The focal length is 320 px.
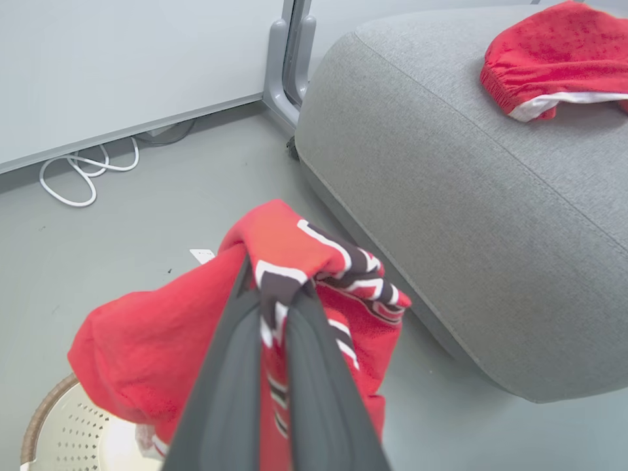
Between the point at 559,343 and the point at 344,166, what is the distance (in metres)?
0.33

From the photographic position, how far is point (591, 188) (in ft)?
1.02

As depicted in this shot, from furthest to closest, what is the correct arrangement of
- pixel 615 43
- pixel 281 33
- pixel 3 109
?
pixel 281 33 → pixel 3 109 → pixel 615 43

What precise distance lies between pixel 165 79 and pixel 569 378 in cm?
73.5

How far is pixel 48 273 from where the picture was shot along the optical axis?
1.566ft

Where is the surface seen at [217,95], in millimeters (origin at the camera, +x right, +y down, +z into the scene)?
(-209, -307, 668)

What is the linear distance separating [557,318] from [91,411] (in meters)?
0.49

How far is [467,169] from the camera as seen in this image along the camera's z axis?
0.35 m

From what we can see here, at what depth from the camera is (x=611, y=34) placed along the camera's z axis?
309mm

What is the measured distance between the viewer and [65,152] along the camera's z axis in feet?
1.78

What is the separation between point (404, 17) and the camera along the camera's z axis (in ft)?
1.54

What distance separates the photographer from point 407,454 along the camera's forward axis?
459mm

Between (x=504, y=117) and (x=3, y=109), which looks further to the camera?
(x=3, y=109)

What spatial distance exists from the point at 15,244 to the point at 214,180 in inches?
14.68

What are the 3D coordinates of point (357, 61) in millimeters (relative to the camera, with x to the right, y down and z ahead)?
(60, -238, 434)

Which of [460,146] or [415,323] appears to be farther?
[415,323]

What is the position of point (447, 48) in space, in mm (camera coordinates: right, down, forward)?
(169, -238, 409)

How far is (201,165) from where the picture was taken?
0.68 metres

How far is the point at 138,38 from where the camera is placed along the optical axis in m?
0.48

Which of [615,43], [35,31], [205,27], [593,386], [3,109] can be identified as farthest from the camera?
[205,27]

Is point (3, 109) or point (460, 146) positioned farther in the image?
point (3, 109)

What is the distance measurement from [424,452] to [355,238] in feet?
1.08

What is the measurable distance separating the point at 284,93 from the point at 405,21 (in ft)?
1.23
